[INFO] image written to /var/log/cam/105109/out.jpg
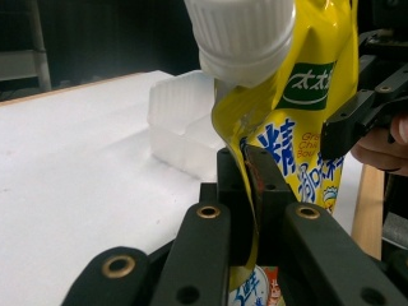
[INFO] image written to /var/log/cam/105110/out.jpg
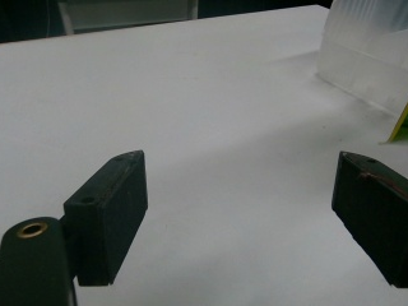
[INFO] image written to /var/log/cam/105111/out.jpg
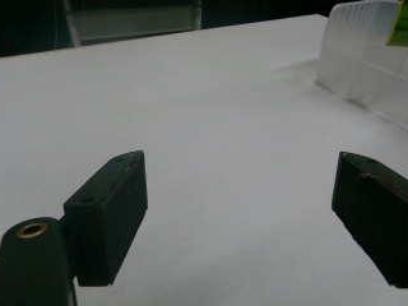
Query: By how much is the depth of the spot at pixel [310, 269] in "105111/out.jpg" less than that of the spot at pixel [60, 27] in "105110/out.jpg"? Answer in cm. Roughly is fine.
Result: 130
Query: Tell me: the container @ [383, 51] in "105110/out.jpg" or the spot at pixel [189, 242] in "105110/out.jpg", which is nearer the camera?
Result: spot at pixel [189, 242] in "105110/out.jpg"
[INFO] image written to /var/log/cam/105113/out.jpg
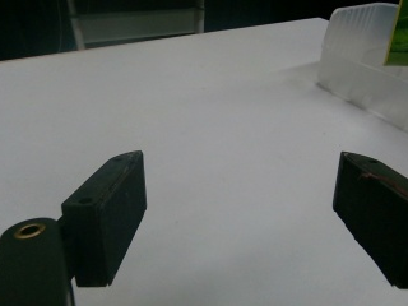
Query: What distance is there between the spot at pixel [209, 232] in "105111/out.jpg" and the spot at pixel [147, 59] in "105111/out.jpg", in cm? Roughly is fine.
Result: 29
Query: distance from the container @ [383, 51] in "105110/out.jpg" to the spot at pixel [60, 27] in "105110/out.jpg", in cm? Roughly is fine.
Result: 162
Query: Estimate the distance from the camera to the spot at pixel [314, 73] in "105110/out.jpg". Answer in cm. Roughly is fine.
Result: 36
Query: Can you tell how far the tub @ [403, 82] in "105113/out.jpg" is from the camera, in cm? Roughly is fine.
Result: 28
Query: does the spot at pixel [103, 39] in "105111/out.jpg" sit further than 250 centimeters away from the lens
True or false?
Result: false
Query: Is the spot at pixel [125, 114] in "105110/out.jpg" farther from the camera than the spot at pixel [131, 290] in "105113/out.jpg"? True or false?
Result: true
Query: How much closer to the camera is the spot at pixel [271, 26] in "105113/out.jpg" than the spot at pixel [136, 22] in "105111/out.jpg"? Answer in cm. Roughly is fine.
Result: 98
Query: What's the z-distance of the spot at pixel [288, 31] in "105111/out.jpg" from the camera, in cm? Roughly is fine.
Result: 54
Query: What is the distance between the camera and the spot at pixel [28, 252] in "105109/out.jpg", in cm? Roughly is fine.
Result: 22
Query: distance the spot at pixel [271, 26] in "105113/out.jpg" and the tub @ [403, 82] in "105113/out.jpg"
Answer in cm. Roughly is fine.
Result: 37
